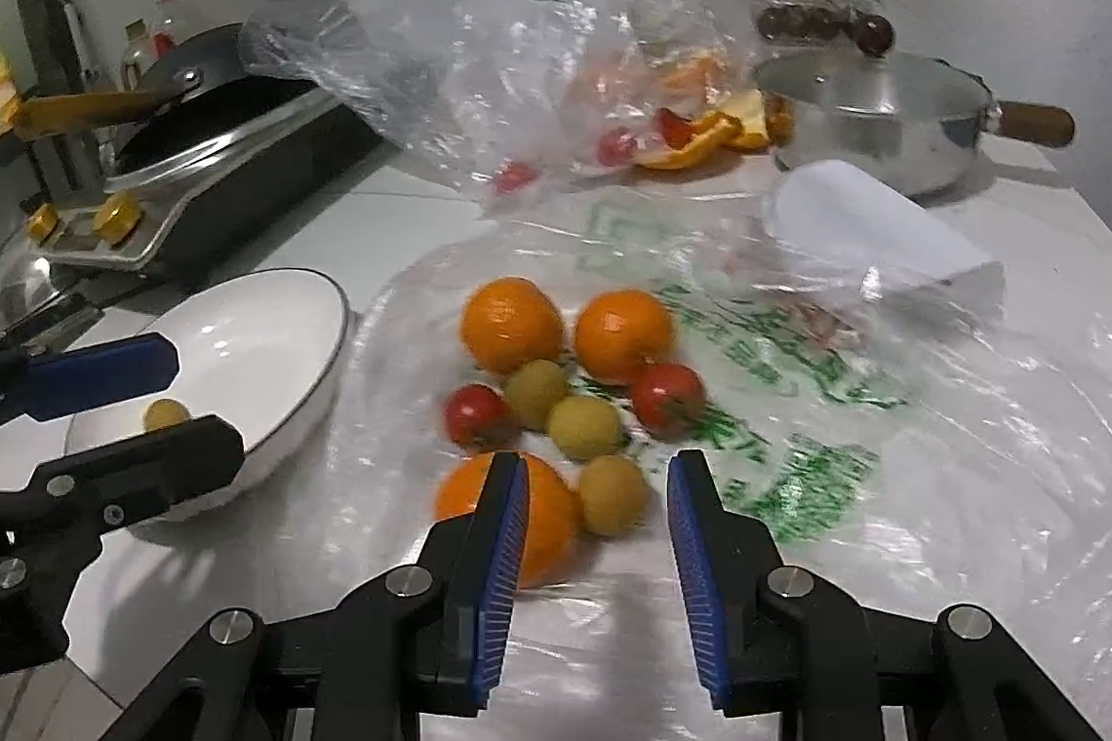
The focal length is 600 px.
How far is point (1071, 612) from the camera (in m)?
0.118
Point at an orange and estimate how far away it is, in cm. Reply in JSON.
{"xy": [510, 326], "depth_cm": 23.4}
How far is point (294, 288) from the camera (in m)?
0.306
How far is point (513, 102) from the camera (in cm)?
37.5
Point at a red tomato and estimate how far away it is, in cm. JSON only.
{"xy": [667, 392], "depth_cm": 21.0}
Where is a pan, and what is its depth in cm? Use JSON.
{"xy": [911, 119], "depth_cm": 30.0}
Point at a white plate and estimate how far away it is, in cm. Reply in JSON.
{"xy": [261, 343], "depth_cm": 30.2}
